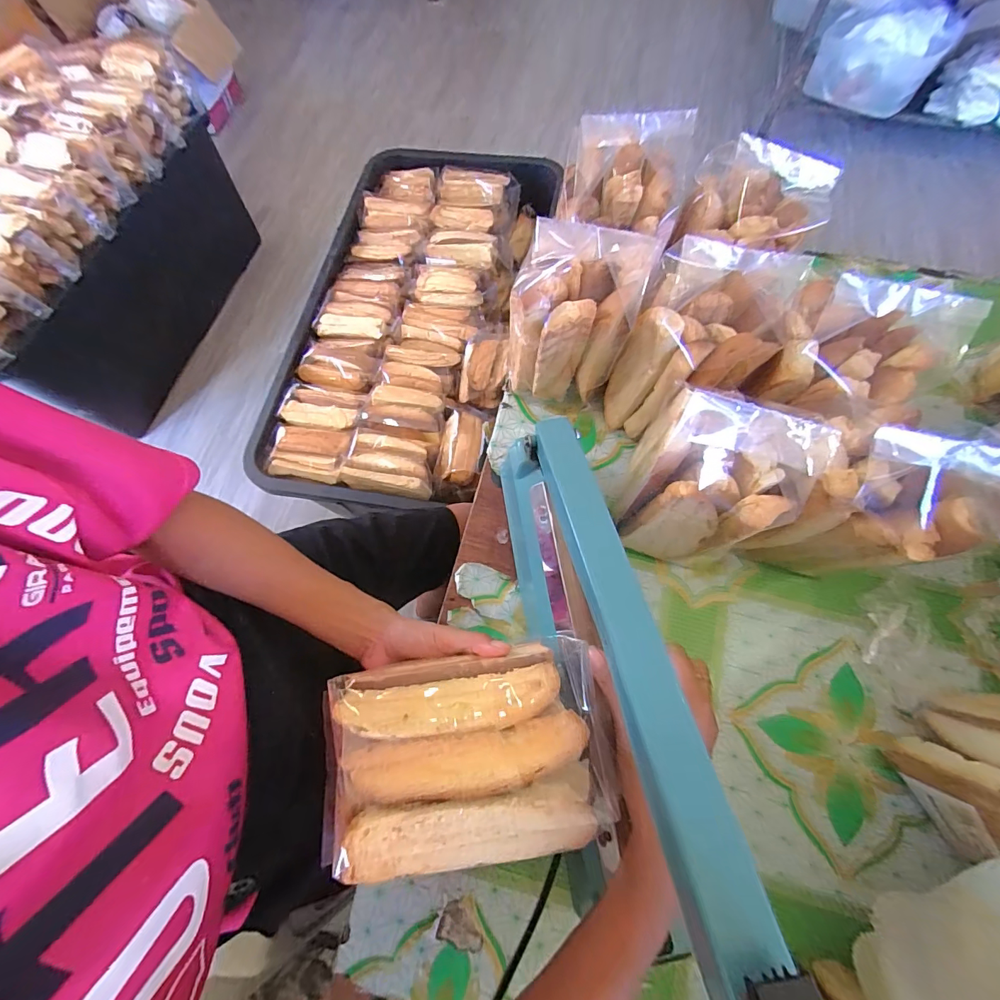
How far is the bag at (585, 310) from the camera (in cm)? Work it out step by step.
Edges: (603, 226), (538, 401)
Real size ≈ 18.4 cm
Size in pixels = √((603 − 538)² + (401 − 226)²) = 187 px
Focal length ≈ 430 px
Depth = focal length × real size / size in pixels = 430 × 18.4 / 187 = 42.3 cm
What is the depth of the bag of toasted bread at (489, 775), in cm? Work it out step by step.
Edges: (328, 786), (612, 735)
Real size ≈ 17.9 cm
Size in pixels = √((612 − 328)² + (786 − 735)²) = 289 px
Depth = focal length × real size / size in pixels = 430 × 17.9 / 289 = 26.6 cm
